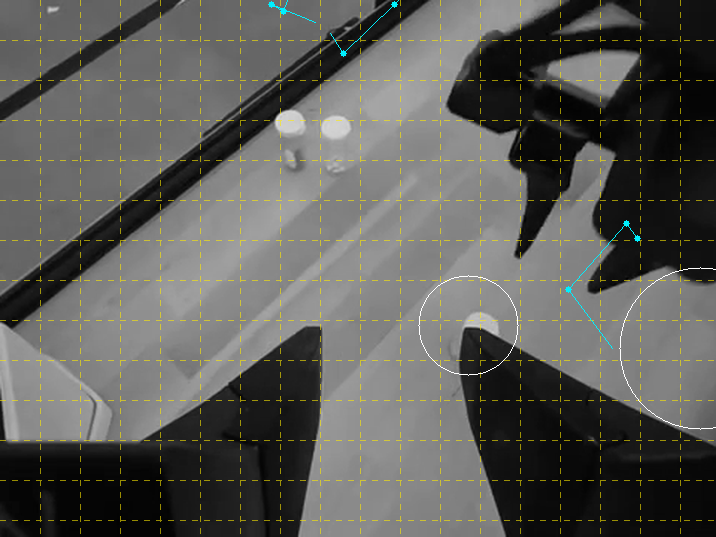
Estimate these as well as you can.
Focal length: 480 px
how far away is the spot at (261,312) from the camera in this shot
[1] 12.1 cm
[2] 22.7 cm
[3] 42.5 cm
3
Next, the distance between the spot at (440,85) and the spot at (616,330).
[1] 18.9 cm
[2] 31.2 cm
2
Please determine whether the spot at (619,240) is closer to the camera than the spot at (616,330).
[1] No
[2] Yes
2
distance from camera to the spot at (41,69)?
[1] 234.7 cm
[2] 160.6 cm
2
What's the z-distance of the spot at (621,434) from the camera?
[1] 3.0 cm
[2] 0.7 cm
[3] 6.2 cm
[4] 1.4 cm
3
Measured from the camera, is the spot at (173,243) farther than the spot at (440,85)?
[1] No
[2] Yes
1
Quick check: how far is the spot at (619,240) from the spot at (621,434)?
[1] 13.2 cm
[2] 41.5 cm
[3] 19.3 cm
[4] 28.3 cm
1
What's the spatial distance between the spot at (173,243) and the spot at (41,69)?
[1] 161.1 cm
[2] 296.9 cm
1
